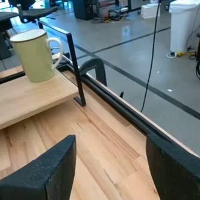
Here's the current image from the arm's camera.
the pale yellow mug near x=37, y=55 gripper-relative location ... left 15 cm; up 1 cm; forward 40 cm
